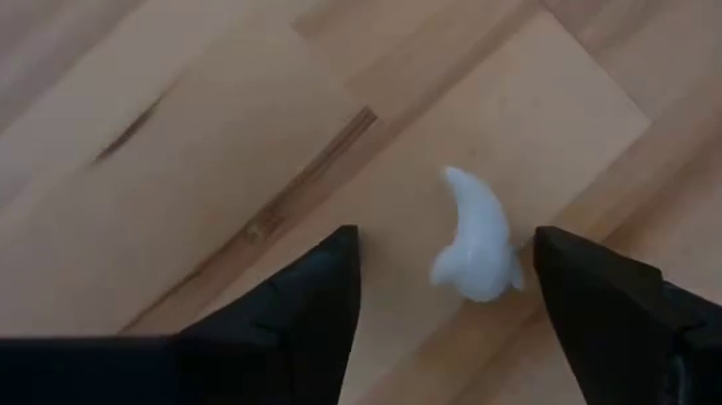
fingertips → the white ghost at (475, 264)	0.3 in
